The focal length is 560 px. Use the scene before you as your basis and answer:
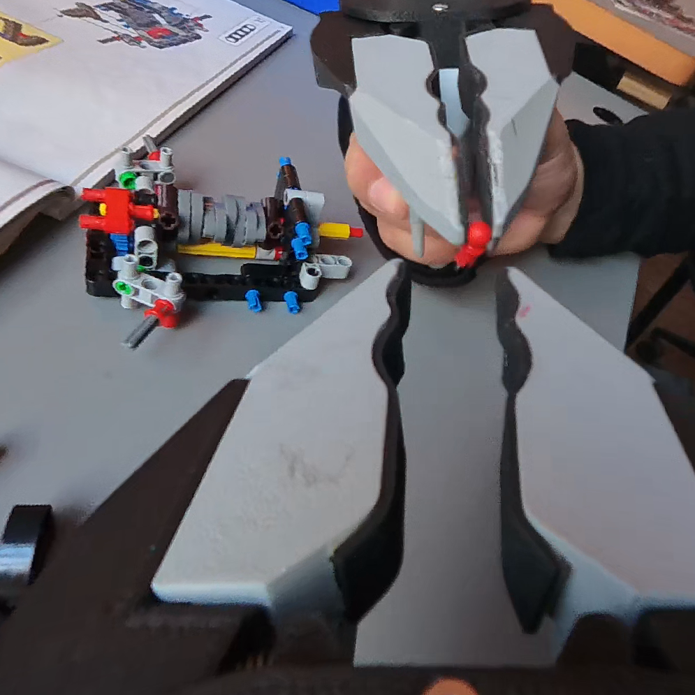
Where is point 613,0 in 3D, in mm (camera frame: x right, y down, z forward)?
(293, -376, 548)

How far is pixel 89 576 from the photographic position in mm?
74

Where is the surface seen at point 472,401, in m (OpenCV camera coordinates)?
(0.060, 0.025, 0.247)

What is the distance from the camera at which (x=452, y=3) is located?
0.635 ft

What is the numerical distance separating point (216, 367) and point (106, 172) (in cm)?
11.7

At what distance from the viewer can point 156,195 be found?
0.820 feet

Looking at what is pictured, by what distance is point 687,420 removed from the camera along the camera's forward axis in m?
0.078

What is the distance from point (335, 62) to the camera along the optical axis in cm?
17.5

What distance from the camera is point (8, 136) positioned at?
0.282 meters

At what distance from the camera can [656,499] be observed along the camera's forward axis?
6.8 centimetres

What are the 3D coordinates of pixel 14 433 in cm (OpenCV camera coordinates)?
(-9.8, 2.6, 20.2)

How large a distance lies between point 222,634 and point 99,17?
407 mm

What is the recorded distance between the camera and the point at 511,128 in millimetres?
136

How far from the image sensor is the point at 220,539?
0.245ft
